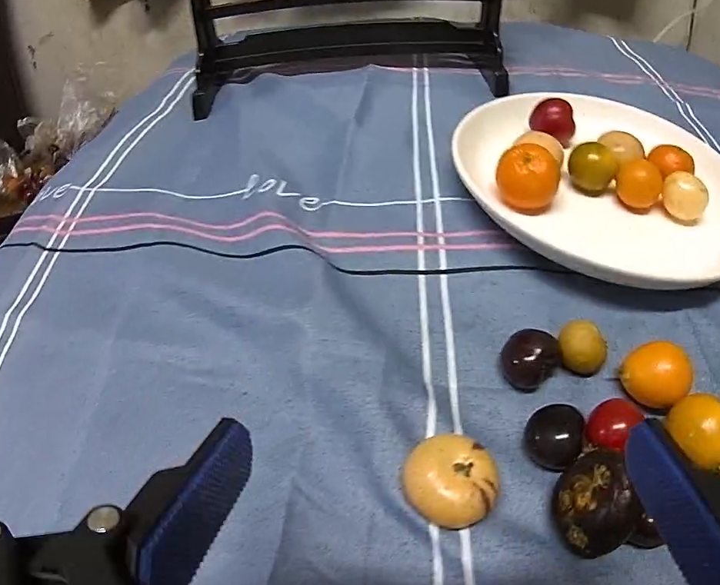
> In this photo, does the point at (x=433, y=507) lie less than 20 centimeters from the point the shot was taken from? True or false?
True
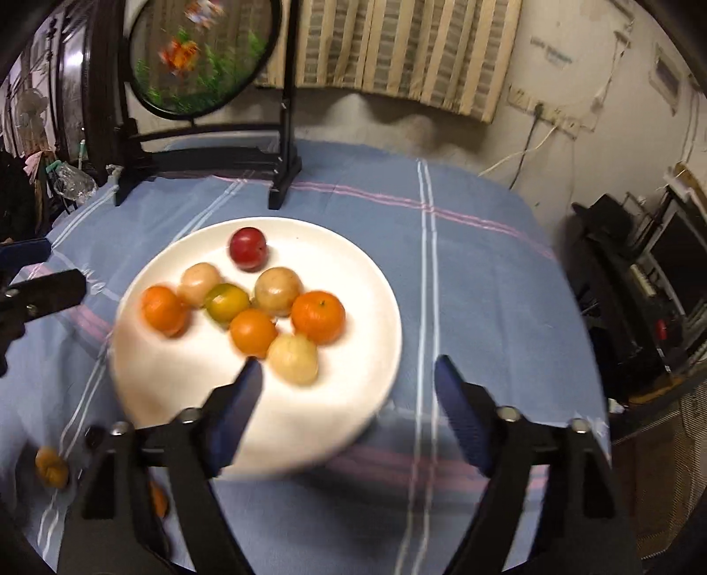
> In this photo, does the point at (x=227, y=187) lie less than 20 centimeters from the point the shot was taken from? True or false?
False
